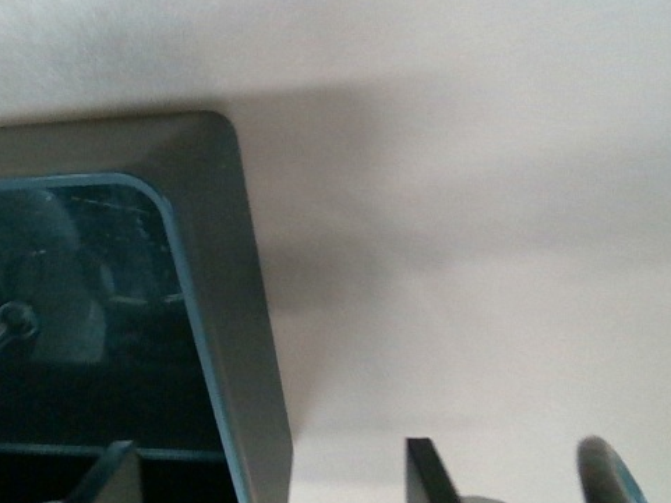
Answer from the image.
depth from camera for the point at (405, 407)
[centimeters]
About 31.2 cm
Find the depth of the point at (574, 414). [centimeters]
About 30.1 cm
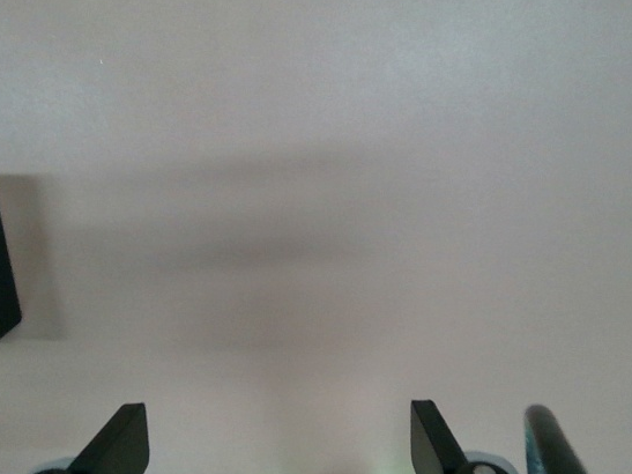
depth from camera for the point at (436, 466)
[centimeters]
About 11.7 cm
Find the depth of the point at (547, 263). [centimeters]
About 56.8 cm
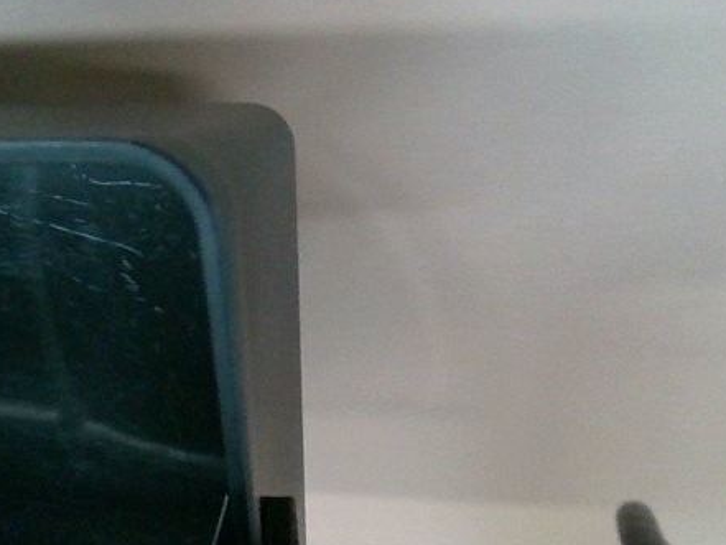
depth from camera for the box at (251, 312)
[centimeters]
About 12.2 cm
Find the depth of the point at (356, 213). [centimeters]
About 29.0 cm
